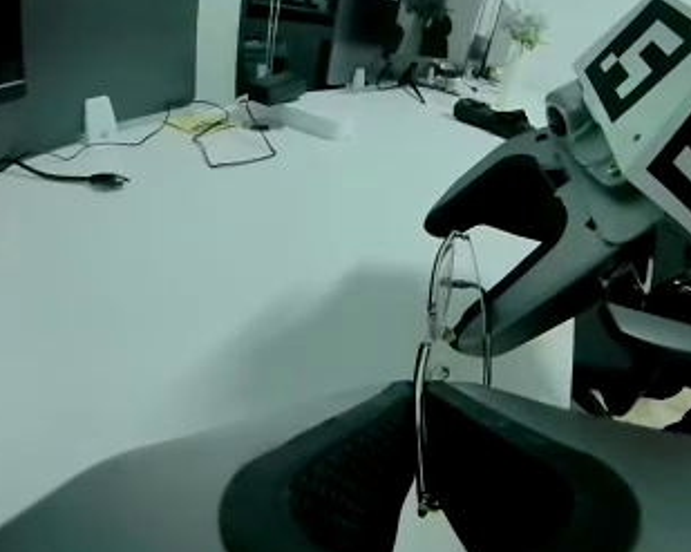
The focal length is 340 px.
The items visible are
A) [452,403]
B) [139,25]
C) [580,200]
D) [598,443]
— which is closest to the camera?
[598,443]

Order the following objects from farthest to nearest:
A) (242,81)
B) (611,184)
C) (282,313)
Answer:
1. (242,81)
2. (282,313)
3. (611,184)

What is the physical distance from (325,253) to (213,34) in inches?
28.43

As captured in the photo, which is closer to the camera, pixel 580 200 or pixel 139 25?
pixel 580 200

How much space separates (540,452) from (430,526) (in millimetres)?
134

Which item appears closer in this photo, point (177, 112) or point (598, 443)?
point (598, 443)

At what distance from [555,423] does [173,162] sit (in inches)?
17.75

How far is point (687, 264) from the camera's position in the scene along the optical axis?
0.114 meters

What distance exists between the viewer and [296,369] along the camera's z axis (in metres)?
0.221

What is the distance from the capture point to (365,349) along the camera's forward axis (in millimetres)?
236

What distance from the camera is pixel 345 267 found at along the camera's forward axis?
296 mm

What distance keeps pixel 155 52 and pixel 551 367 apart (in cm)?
60.5

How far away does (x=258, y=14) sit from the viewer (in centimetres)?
84.3

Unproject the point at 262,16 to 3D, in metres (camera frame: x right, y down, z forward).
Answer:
(-0.286, -0.766, 0.854)

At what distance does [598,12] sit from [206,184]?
9.740 feet

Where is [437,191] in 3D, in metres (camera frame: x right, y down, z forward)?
(0.119, -0.111, 0.423)

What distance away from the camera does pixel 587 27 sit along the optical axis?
169.2 centimetres

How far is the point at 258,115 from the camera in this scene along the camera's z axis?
0.533 meters

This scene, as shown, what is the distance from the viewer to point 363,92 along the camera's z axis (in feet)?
2.662

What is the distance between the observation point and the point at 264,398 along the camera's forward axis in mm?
205

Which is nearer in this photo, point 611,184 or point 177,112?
point 611,184

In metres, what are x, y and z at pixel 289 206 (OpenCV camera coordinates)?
(-0.060, -0.072, 0.354)

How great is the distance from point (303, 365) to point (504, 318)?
13.0 cm
